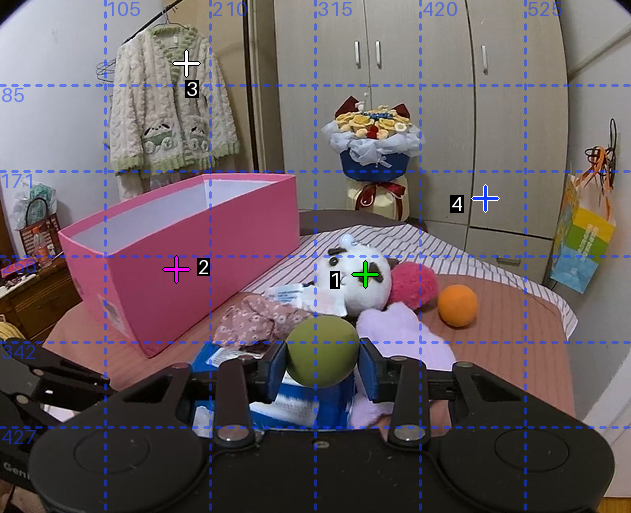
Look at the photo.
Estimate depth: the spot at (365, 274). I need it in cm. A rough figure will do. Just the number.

25

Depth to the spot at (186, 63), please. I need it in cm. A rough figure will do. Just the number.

95

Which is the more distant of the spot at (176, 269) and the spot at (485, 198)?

spot at (485, 198)

